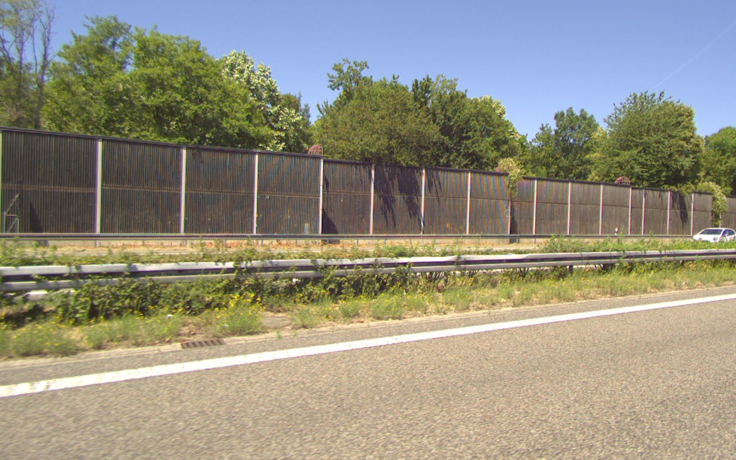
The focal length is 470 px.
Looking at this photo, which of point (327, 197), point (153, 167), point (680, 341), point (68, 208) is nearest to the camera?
point (680, 341)

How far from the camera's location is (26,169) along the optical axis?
74.3 feet

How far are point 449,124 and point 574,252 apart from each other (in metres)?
27.9

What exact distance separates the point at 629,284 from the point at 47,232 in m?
22.8

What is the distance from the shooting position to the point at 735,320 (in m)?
7.44

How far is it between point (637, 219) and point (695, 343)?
4879 cm

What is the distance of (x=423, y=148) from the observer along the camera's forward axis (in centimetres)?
3593

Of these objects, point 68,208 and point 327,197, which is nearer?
point 68,208

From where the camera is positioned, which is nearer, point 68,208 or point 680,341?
point 680,341

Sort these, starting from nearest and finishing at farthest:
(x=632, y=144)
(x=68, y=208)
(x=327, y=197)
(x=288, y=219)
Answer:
1. (x=68, y=208)
2. (x=288, y=219)
3. (x=327, y=197)
4. (x=632, y=144)

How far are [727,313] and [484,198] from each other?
1137 inches

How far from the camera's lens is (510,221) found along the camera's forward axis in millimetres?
39767

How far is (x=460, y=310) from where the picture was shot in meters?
7.94

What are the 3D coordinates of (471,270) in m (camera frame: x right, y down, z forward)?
(2.24, 0.84, 10.20)

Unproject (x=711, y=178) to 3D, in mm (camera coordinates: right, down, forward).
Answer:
(43850, -6322, 59570)

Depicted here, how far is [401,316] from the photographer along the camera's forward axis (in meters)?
7.34

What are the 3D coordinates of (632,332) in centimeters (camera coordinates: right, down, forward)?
(362, 135, 641)

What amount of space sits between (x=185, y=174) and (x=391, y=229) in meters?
14.0

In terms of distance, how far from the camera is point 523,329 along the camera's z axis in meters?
6.56

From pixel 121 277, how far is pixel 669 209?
5700cm

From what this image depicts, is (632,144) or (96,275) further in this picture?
(632,144)

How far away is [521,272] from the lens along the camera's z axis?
35.2 feet

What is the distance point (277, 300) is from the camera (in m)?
7.63
